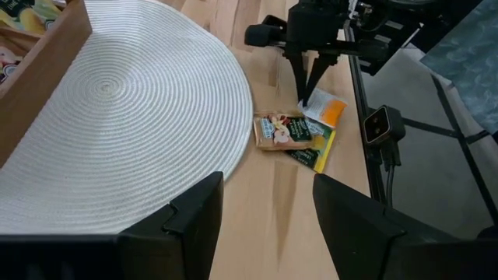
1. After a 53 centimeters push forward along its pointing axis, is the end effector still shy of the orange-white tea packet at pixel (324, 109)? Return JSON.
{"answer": false}
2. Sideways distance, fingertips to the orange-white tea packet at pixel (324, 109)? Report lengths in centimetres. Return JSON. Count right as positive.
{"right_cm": 9.9}
